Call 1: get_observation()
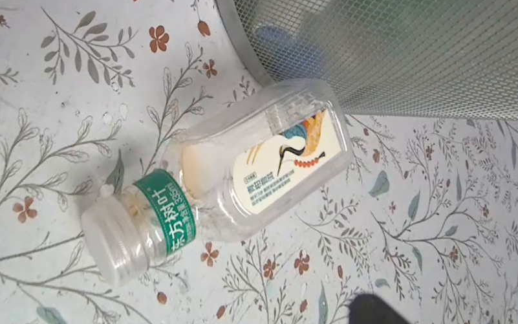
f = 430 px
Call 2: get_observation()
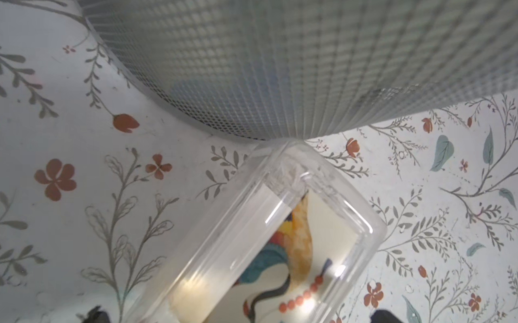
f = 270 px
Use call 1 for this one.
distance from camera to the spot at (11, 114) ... 20.0 cm
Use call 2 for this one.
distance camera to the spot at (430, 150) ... 22.1 cm
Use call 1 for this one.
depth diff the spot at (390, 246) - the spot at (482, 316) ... -13.2 cm
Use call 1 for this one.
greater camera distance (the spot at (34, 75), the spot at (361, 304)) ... the spot at (34, 75)
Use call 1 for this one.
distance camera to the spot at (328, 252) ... 39.2 cm
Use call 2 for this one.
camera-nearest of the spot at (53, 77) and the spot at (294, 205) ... the spot at (294, 205)
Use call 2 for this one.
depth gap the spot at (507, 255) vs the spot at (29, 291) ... 13.2 cm
